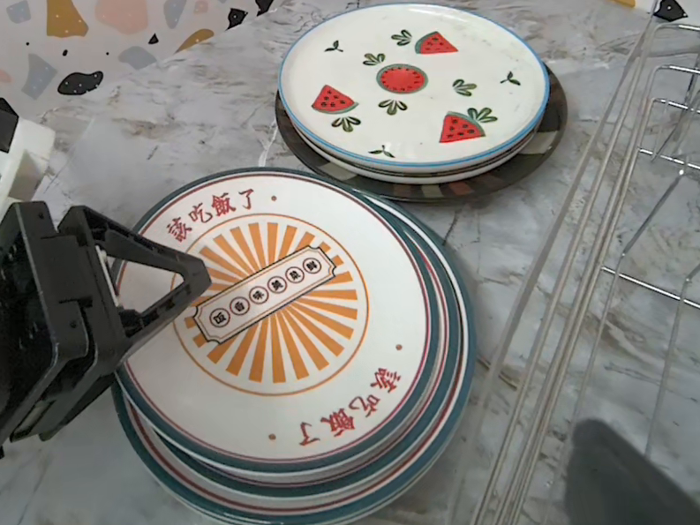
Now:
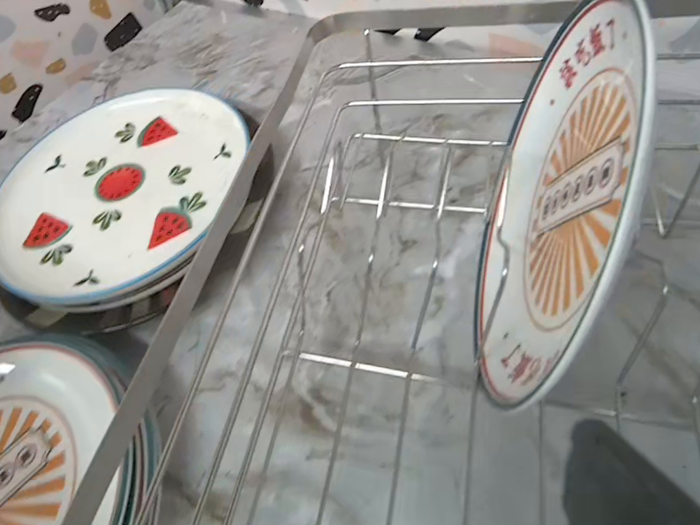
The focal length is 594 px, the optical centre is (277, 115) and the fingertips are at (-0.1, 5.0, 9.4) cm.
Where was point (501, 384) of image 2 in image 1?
out of view
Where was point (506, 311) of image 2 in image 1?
out of view
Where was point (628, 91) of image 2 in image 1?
out of view
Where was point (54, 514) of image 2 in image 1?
[353, 317]
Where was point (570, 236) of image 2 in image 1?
out of view
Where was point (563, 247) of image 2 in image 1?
out of view
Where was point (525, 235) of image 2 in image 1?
out of view
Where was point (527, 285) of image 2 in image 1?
out of view
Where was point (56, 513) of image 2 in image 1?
[355, 317]
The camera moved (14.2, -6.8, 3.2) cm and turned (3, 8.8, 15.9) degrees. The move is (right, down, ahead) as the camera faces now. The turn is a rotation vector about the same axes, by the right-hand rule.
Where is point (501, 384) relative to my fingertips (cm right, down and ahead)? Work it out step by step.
In image 1: out of view, so can't triangulate
Estimated depth ≈ 26.3 cm
Right of the camera ≈ 9.9 cm
Down from the camera ≈ 11.2 cm
Offset = (right, down, depth) - fingertips = (9.9, 11.2, 26.3) - (-0.1, 5.0, 9.4) = (10.0, 6.2, 16.9) cm
Between the fingers? no
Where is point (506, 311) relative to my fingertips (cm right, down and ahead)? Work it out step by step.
In image 1: out of view, so can't triangulate
Estimated depth ≈ 30.5 cm
Right of the camera ≈ 11.8 cm
Down from the camera ≈ 9.5 cm
Offset = (right, down, depth) - fingertips = (11.8, 9.5, 30.5) - (-0.1, 5.0, 9.4) = (11.9, 4.5, 21.1) cm
Between the fingers? no
